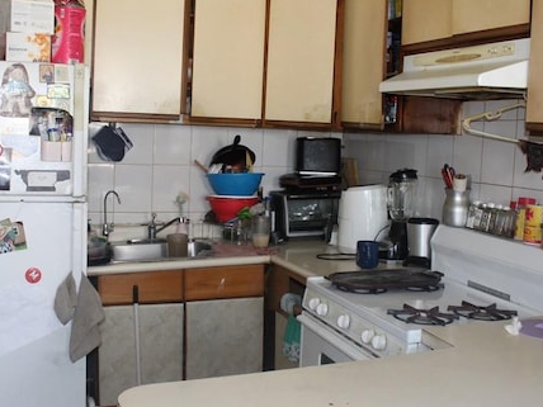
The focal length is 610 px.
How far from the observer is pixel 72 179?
7.09 feet

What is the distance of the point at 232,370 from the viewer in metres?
2.78

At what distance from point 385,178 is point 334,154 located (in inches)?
12.6

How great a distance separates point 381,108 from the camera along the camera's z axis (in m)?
2.50

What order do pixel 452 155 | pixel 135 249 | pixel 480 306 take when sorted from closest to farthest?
pixel 480 306
pixel 452 155
pixel 135 249

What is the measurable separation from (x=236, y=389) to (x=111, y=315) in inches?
57.6

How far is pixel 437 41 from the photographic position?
212 cm

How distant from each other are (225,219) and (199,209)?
19 centimetres

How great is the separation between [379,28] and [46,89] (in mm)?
1325

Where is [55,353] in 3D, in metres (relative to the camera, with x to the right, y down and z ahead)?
(-0.78, 0.54, 2.21)

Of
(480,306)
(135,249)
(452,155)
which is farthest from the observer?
(135,249)

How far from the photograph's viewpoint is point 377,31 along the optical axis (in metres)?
2.50

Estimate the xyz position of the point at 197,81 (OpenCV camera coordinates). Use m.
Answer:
(-0.34, -0.56, 2.78)

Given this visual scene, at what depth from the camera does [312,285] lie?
2.29m

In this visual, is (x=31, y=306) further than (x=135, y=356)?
No

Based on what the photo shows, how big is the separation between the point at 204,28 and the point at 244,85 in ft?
1.05

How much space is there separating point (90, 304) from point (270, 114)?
1.27 m

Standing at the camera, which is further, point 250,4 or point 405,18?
point 250,4

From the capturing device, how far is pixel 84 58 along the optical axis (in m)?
2.38

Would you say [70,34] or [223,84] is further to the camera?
[223,84]

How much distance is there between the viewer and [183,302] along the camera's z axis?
8.75 ft

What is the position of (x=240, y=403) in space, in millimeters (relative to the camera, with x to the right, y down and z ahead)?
(-58, 375, 1155)

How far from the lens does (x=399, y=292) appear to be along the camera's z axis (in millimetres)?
2153
